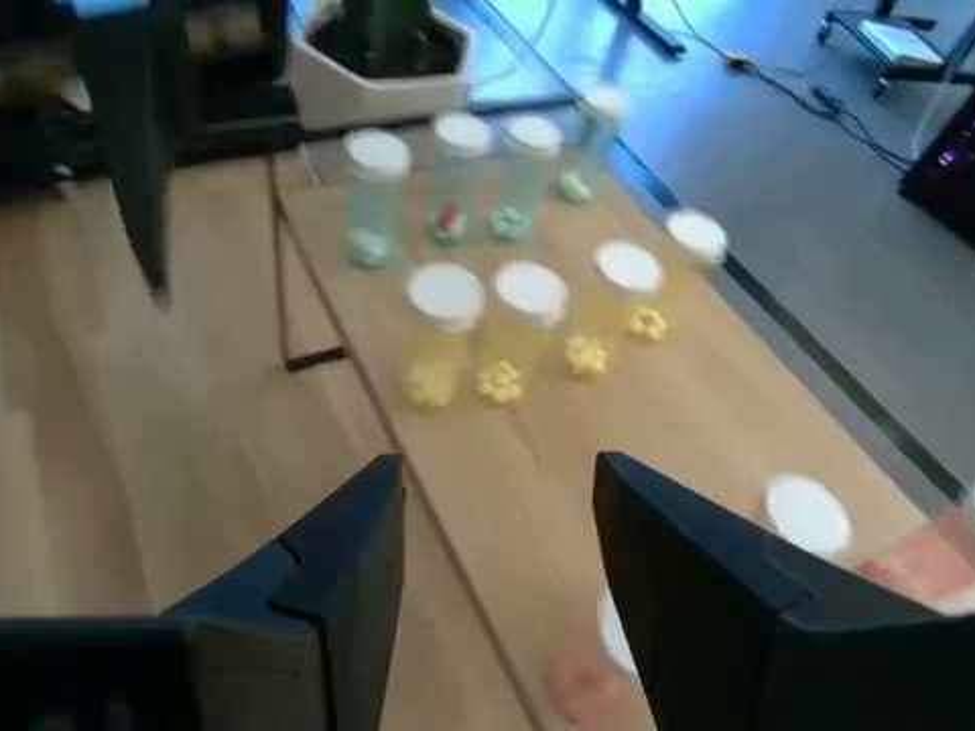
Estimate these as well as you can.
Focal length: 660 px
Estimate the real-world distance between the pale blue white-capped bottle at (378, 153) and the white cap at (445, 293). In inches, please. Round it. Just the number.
3

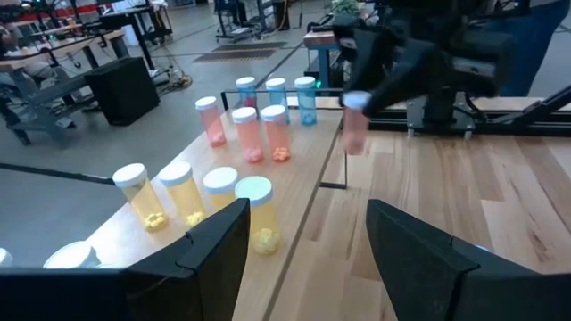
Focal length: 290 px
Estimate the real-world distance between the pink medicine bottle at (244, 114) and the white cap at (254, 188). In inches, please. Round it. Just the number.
5

